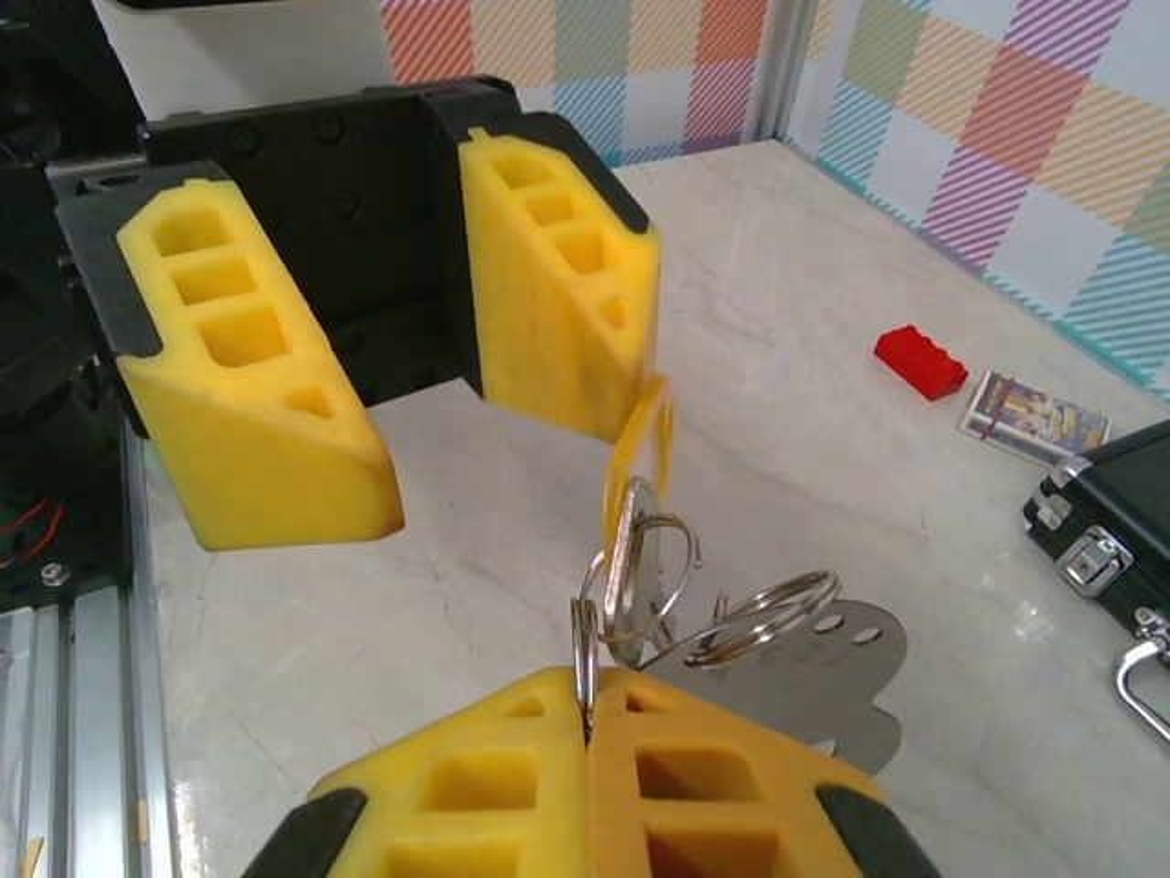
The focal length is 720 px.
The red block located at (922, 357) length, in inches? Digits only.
3
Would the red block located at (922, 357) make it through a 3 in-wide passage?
yes
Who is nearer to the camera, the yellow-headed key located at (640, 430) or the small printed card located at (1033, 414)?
yellow-headed key
